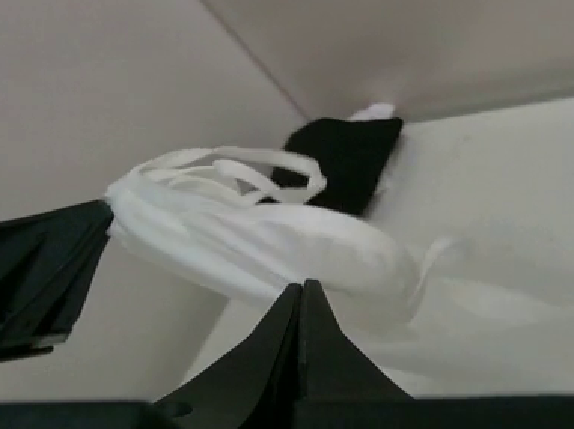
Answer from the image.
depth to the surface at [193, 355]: 92.0 cm
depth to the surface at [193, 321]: 92.8 cm
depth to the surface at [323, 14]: 81.4 cm
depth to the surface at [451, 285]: 60.7 cm
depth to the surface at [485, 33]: 69.6 cm
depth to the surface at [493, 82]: 75.4 cm
